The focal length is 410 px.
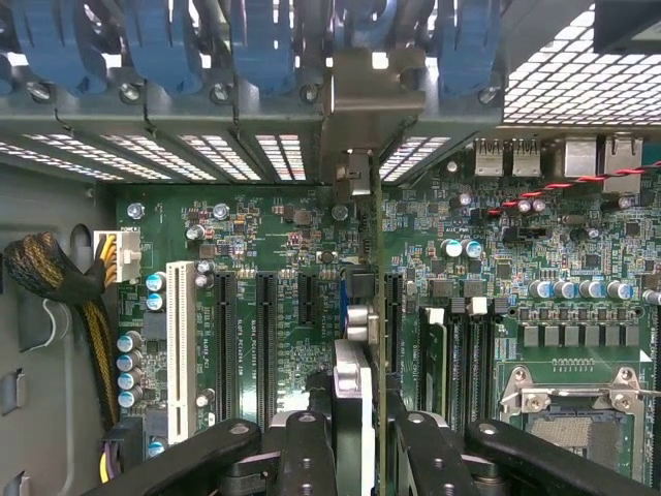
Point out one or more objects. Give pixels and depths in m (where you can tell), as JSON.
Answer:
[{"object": "gpu", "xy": [353, 388]}, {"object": "motherboard", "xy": [258, 233], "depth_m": 0.202}]

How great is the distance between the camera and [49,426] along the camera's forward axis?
0.533 feet

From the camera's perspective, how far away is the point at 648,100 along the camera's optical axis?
0.138 meters

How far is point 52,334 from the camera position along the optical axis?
0.504 ft

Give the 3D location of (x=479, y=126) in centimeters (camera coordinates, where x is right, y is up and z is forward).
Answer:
(3.7, 3.1, 9.8)

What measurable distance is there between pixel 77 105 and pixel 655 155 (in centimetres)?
24.0

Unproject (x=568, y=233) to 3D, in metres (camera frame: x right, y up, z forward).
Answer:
(0.122, 0.010, 0.206)

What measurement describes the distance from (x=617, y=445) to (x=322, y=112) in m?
0.230

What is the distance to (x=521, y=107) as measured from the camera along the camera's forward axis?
0.147m

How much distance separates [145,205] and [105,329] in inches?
2.43

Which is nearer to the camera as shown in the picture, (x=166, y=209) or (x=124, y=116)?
(x=124, y=116)

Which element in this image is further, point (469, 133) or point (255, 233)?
point (255, 233)

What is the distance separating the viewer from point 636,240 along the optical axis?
20.7 centimetres

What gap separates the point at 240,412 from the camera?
0.670 ft

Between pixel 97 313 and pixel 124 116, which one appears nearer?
pixel 124 116

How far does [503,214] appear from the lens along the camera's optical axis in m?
0.203

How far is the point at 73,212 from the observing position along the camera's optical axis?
0.581 feet

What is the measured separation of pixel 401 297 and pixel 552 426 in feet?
0.342
